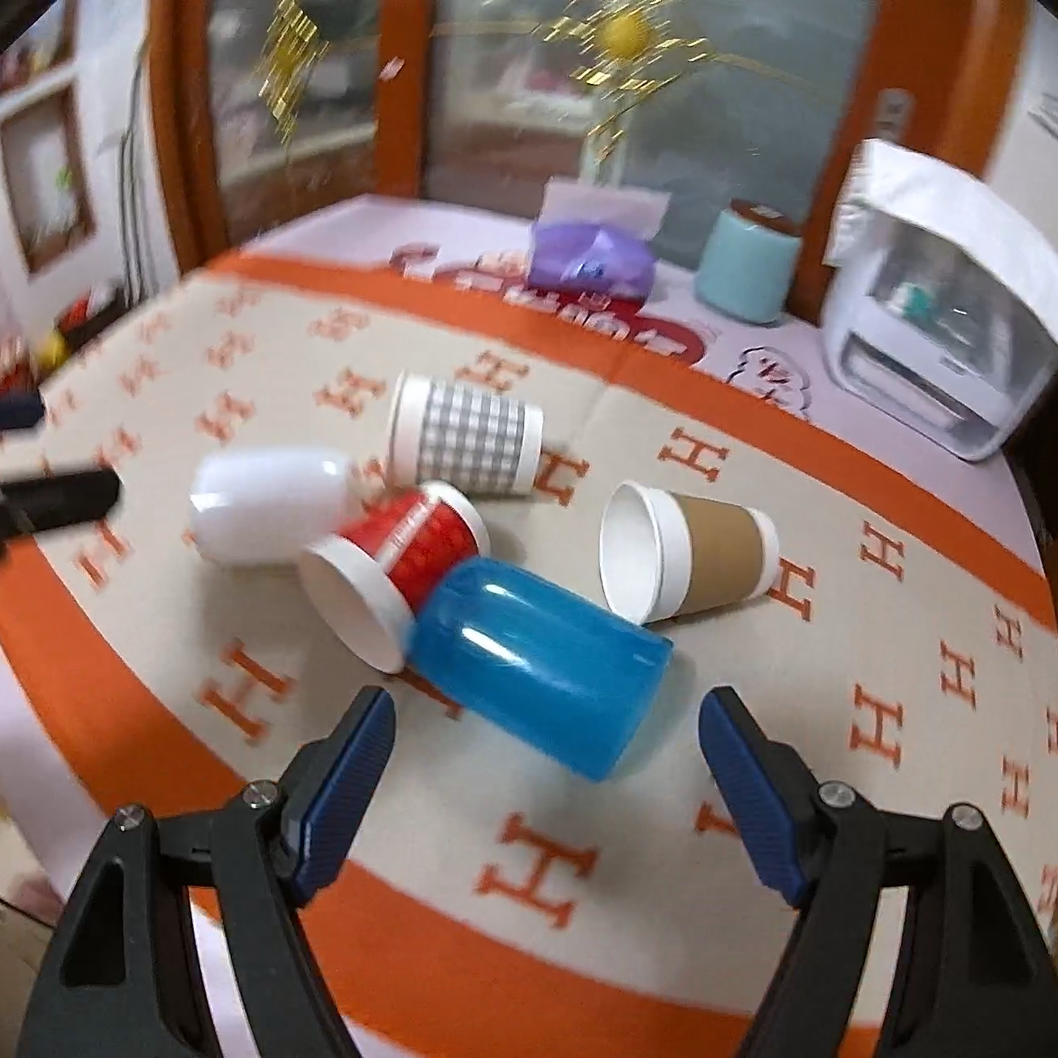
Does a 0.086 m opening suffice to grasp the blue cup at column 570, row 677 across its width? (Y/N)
Y
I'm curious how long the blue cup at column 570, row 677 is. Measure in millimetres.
102 mm
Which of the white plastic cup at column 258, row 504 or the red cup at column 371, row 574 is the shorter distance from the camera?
the red cup
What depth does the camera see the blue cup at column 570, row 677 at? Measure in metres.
0.191 m
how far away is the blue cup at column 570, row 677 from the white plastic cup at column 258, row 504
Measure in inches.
7.0 in
